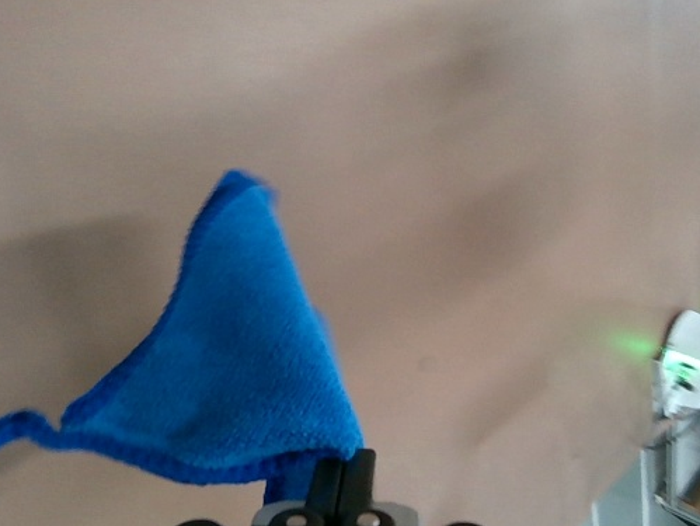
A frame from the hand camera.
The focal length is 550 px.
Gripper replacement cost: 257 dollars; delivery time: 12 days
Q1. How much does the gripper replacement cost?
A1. The gripper replacement costs 257 dollars.

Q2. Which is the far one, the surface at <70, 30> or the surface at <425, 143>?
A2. surface at <425, 143>

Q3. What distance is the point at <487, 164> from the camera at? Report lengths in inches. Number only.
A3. 26.7

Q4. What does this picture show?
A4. A black gripper is holding a blue cloth in front of a plain beige surface.

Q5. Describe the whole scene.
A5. A plain beige surface with soft shadows fills most of the view. A bright blue piece of fabric is held in dark gripper jaws at the bottom. At the right edge there is a partly visible white and grey device with a green glow beside it.

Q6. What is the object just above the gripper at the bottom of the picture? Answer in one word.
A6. Cloth

